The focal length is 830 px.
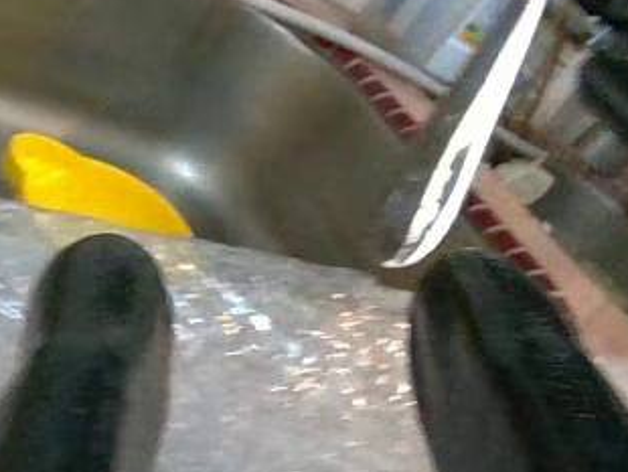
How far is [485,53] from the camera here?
202 millimetres

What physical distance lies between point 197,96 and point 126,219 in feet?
0.535

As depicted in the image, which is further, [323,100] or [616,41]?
[323,100]

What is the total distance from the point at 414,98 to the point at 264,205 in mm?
142

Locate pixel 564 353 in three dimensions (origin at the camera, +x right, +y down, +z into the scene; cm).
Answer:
(2.4, 1.2, 8.2)

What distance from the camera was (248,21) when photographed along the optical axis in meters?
0.569

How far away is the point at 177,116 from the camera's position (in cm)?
59.4

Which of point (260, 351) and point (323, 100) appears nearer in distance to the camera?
point (260, 351)

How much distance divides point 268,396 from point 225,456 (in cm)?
2.6

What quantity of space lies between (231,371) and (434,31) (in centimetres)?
51.2

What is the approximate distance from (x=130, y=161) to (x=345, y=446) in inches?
16.91

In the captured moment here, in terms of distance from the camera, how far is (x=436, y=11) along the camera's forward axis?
24.84 inches

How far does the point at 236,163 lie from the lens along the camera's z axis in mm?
617

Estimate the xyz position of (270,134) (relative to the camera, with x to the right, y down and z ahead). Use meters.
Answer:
(-0.034, -0.075, 0.610)

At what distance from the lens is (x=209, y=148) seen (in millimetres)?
613

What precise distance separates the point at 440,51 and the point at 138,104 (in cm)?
27.7

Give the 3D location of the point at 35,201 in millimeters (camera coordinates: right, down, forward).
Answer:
(-148, -18, 419)

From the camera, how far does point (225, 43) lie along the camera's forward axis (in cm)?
57.4

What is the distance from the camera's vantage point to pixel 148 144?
59.3 cm

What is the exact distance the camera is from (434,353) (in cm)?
9.7
